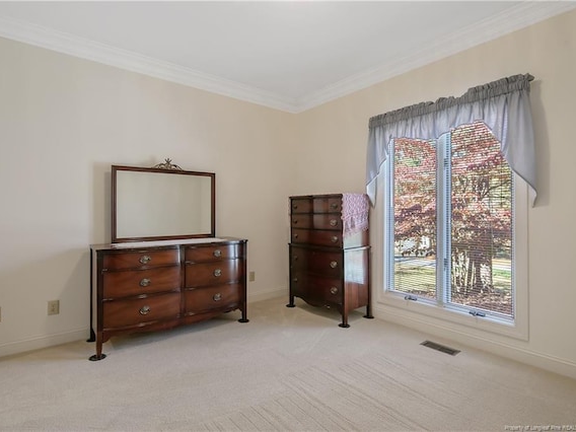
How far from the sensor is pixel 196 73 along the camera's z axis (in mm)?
3542

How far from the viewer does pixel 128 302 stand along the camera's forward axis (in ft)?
8.77

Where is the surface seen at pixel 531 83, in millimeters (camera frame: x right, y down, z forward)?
(1786, -969, 2405)

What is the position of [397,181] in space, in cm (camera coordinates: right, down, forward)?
(111, -35, 334)

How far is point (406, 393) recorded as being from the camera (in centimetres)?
202

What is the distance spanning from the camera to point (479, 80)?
269 cm

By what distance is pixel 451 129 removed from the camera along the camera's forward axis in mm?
2824

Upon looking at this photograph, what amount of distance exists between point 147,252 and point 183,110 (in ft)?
5.39

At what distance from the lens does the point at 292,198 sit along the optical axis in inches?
150

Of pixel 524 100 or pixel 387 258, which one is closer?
pixel 524 100

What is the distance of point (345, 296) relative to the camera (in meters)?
3.24

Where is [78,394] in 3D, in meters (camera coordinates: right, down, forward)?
(-1.28, 1.10, 2.02)

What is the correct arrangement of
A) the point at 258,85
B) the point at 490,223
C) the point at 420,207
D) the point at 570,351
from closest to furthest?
the point at 570,351 → the point at 490,223 → the point at 420,207 → the point at 258,85

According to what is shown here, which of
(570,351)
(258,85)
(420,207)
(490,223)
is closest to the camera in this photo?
(570,351)

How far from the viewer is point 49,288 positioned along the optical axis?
2.79m

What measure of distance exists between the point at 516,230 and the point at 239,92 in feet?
10.3

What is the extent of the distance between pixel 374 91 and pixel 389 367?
8.79 feet

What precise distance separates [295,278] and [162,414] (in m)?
2.17

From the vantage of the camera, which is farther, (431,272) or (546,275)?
(431,272)

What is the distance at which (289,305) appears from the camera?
152 inches

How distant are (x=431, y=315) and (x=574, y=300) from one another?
1065mm

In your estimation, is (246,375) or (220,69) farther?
(220,69)

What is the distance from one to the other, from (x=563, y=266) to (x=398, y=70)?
2.21m
